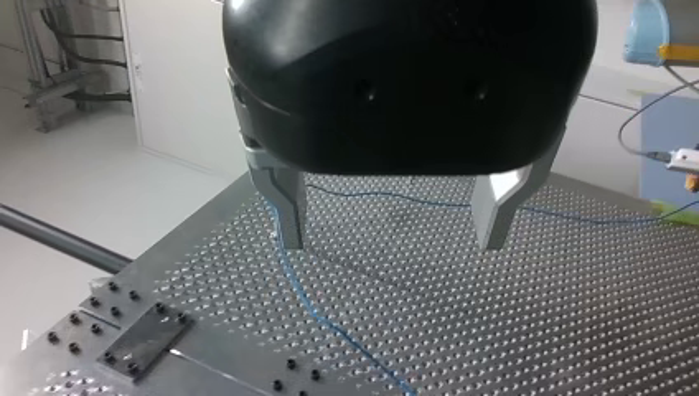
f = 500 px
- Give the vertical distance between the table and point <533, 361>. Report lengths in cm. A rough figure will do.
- Roughly 0 centimeters.
